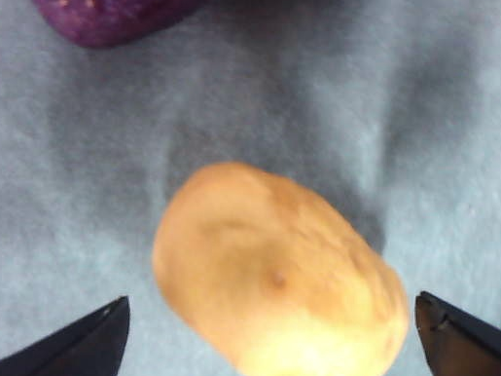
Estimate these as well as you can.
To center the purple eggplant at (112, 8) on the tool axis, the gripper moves 4.3 centimeters left and 8.3 centimeters up.
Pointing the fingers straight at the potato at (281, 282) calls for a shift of 0.2 centimeters right and 1.3 centimeters up.
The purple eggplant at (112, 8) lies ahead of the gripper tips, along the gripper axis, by 1.7 centimeters.
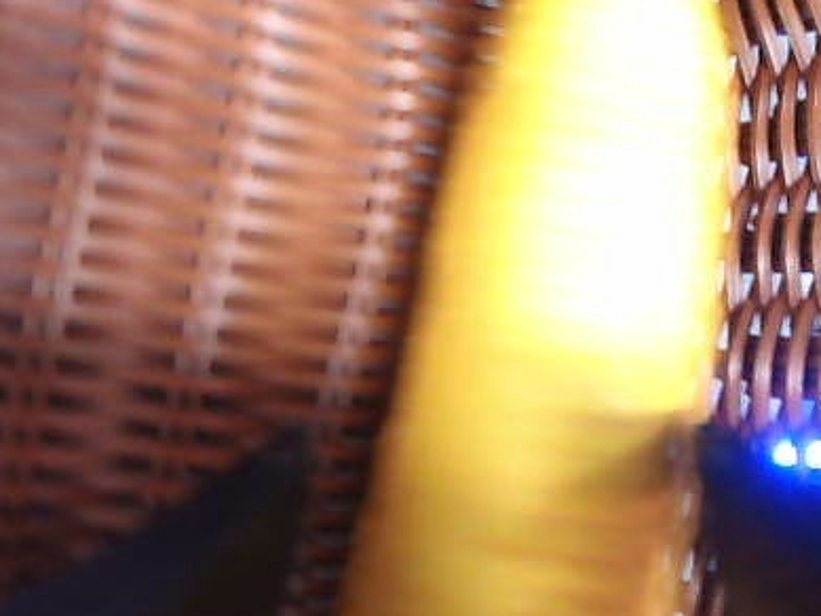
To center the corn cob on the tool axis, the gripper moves 0.9 centimeters right and 0.6 centimeters up.
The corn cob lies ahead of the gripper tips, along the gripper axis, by 0.8 centimeters.
